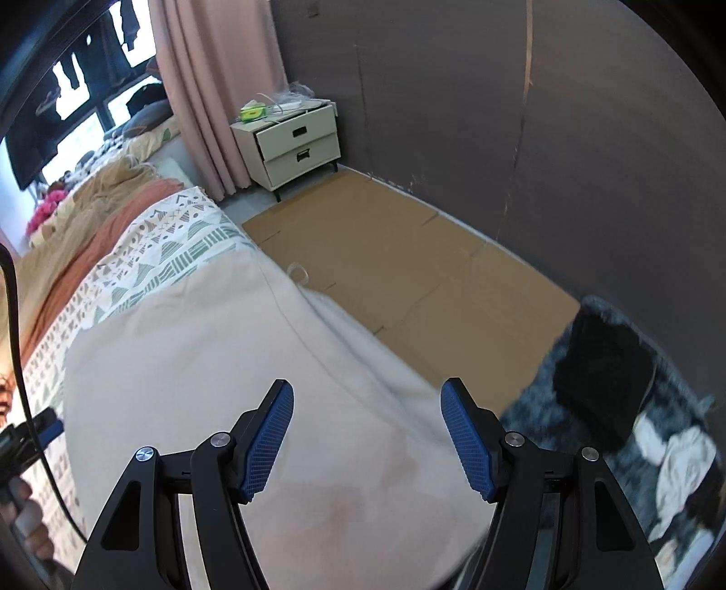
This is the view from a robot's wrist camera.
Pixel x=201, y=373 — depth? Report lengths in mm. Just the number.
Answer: 206
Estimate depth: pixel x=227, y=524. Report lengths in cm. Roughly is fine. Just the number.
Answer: 4
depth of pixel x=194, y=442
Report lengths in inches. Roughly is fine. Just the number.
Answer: 7
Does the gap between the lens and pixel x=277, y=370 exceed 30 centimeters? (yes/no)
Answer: No.
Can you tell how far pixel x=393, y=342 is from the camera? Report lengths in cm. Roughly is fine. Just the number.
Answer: 79
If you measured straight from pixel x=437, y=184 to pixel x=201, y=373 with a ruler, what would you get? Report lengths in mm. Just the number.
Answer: 1097
